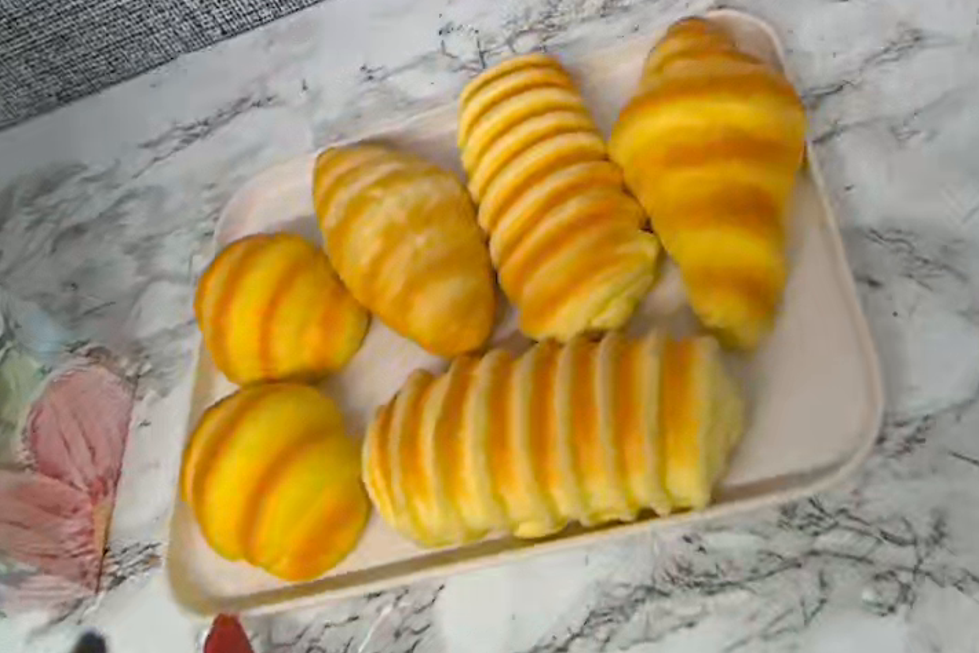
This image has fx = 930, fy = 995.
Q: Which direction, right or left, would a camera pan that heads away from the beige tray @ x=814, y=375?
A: Left
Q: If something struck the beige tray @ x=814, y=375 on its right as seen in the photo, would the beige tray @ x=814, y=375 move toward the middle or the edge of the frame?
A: The middle
